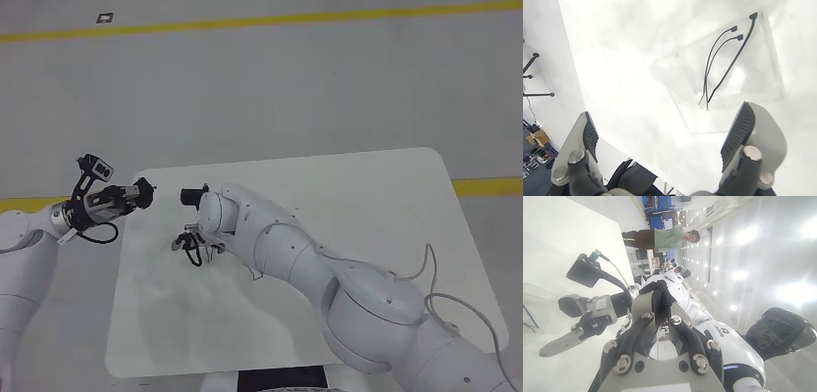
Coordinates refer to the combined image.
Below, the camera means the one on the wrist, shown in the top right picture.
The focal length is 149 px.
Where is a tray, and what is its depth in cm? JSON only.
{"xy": [778, 77], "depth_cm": 13.7}
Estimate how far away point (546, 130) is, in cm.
377.0
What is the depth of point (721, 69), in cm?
15.8
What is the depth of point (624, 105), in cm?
27.9
